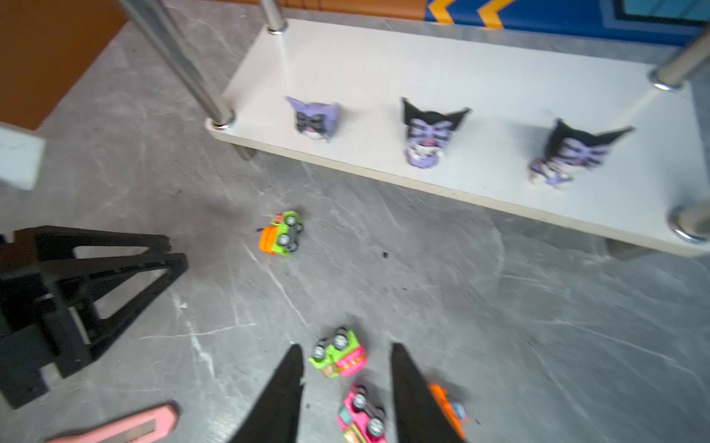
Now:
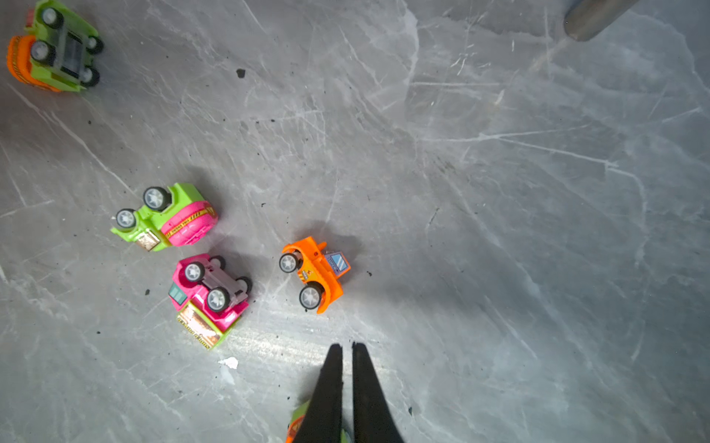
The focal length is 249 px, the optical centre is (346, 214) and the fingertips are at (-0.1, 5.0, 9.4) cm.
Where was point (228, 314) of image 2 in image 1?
[379, 439]
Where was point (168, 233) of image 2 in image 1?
[342, 366]
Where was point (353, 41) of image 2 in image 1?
[458, 243]
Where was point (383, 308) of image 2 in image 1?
out of view
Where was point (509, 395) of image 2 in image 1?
out of view
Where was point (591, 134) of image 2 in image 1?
[646, 332]
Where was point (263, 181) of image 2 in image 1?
[396, 331]
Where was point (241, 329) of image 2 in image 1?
out of view
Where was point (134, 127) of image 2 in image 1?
[314, 281]
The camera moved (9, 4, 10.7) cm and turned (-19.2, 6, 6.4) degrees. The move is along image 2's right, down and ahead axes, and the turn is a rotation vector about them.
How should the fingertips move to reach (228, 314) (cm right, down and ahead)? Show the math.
Same point in image 1: (379, 439)
Lens distortion: small
Without the rotation = (379, 439) rotated by (19.2, -6, -6.4) degrees = (365, 315)
Shift in x = 365 - 228 = 137 px
Pixels from centre = 365 - 346 = 19 px
Depth = (focal length · move right - pixels from centre · move ahead) / shift = (249 · 9 - 19 · 10.7) / 137 = (2241 - 203.3) / 137 = 2037.7 / 137 = 14.9 cm
Right of the camera ≈ -7.1 cm
Down from the camera ≈ 5.6 cm
From the fingertips = (right, down, depth) - fingertips = (-7.1, 5.6, 14.9) - (-0.1, 5.0, 9.4) = (-7.0, 0.6, 5.5) cm
Is that point where the fingertips would close? no
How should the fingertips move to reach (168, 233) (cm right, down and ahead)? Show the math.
Same point in image 1: (342, 366)
Lens distortion: small
Without the rotation = (342, 366) rotated by (19.2, -6, -6.4) degrees = (328, 269)
Shift in x = 328 - 168 = 160 px
Pixels from centre = 328 - 346 = -18 px
Depth = (focal length · move right - pixels from centre · move ahead) / shift = (249 · 9 - (-18) · 10.7) / 160 = (2241 - (-192.6)) / 160 = 2433.6 / 160 = 15.2 cm
Right of the camera = (x - centre x) · depth / focal length = (168 - 346) · 15.2 / 249 = -10.9 cm
Down from the camera = (y - centre y) · depth / focal length = (233 - 214) · 15.2 / 249 = 1.2 cm
From the fingertips = (right, down, depth) - fingertips = (-10.9, 1.2, 15.2) - (-0.1, 5.0, 9.4) = (-10.8, -3.8, 5.8) cm
Is that point where the fingertips would close? no
